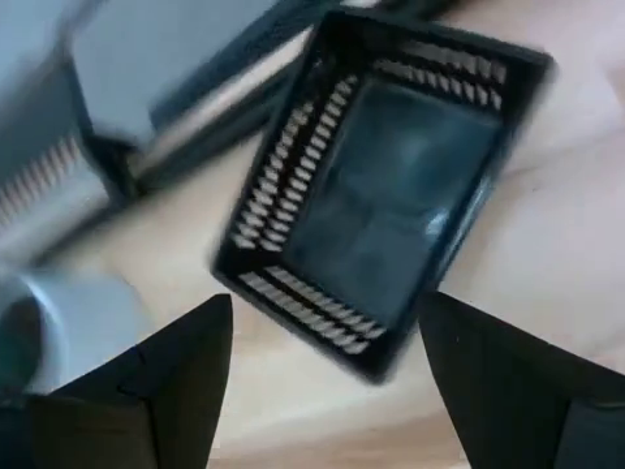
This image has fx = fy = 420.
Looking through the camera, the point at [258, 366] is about 27.1 cm away.
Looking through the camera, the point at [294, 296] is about 22.3 cm away.
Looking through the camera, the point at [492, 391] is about 7.7 cm away.
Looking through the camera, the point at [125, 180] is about 32.4 cm away.
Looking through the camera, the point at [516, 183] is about 21.9 cm away.
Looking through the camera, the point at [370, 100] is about 24.8 cm away.
